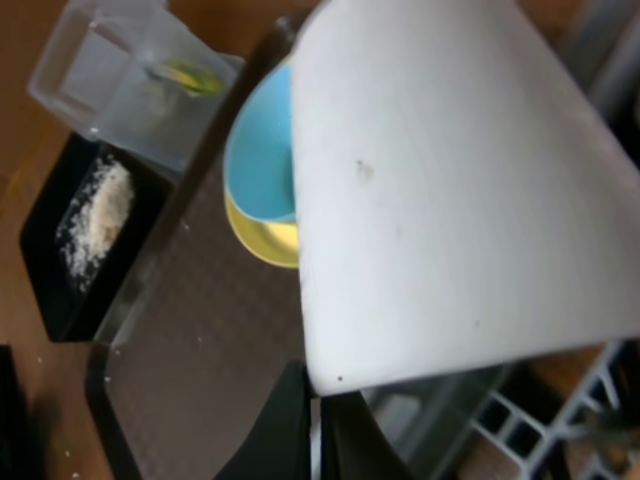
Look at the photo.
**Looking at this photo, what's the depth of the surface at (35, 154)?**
Approx. 80.3 centimeters

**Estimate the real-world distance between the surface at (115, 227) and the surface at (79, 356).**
Approx. 14.5 centimeters

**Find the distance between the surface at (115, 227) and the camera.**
Approx. 48.2 centimeters

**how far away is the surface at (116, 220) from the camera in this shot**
Approx. 48.4 centimeters

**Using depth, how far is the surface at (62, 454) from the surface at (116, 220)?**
Approx. 24.6 centimeters

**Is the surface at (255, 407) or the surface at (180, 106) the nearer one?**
The surface at (255, 407)

